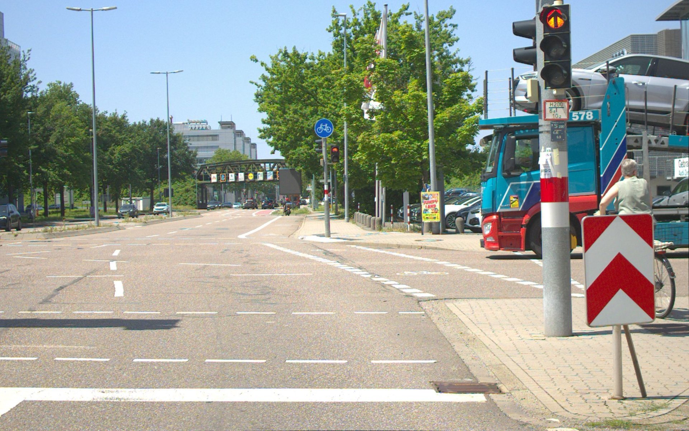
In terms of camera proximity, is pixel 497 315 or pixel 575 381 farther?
pixel 497 315

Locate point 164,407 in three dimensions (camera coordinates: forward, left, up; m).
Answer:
(8.66, 1.25, -1.38)

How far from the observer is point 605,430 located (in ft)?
26.0

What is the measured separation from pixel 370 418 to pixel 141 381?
7.51 feet

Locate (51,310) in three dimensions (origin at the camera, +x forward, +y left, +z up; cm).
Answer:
(1518, 359, -121)

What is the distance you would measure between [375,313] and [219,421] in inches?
270

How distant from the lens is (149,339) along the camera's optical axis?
12.2 metres

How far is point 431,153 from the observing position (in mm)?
38983

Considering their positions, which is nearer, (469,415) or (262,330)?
(469,415)

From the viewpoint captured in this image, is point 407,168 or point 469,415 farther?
point 407,168

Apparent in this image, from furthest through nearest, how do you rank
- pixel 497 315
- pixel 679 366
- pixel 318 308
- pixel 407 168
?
pixel 407 168
pixel 318 308
pixel 497 315
pixel 679 366

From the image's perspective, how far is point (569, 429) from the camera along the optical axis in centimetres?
782

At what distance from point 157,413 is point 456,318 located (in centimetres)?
639

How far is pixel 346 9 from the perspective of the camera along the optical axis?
72.1 metres

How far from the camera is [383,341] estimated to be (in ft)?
40.7

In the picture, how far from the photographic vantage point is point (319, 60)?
71.9 metres

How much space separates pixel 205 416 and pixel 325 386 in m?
1.43

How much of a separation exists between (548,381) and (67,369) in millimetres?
3988

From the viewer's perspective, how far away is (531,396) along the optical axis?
29.5 feet

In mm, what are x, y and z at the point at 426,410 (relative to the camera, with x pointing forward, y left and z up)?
(8486, -582, -1364)

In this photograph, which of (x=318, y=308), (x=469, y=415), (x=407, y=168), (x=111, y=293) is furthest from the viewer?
(x=407, y=168)

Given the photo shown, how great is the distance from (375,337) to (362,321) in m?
1.41

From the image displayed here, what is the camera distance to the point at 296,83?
7148cm
